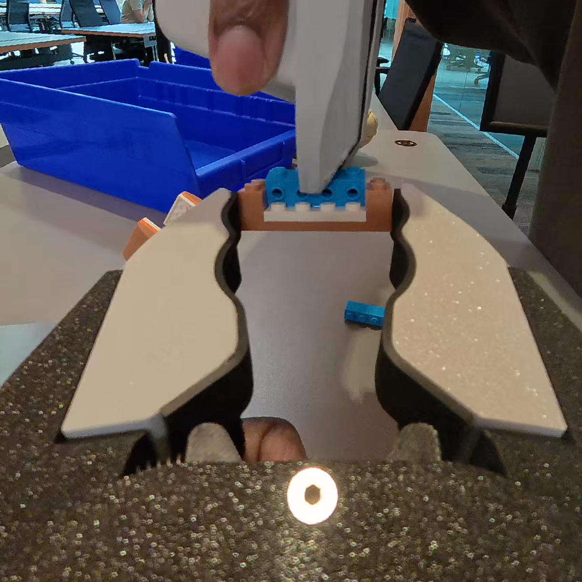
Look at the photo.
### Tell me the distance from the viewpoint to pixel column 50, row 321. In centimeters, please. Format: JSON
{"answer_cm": 27.0}

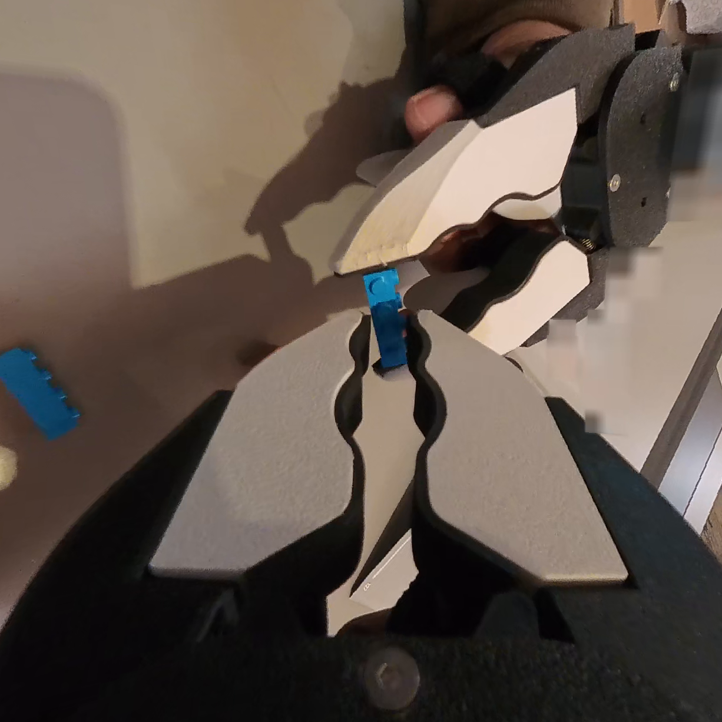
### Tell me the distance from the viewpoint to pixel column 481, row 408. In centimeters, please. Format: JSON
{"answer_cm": 9.2}

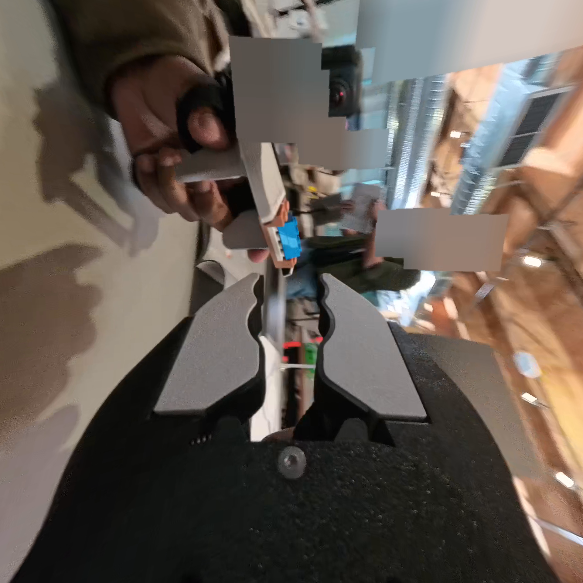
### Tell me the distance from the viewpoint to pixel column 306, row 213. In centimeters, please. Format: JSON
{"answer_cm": 214.5}

